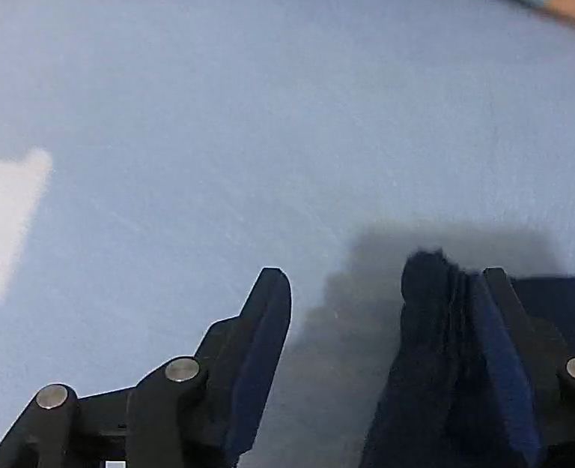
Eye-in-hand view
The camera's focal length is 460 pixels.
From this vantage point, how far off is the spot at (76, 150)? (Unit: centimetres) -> 21.8 centimetres
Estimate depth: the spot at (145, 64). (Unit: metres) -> 0.248 metres
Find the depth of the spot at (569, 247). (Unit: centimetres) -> 19.5 centimetres
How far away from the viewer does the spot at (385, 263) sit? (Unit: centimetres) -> 19.2 centimetres
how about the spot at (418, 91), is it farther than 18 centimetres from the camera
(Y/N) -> Y
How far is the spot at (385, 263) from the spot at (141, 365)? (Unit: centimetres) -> 10.9 centimetres
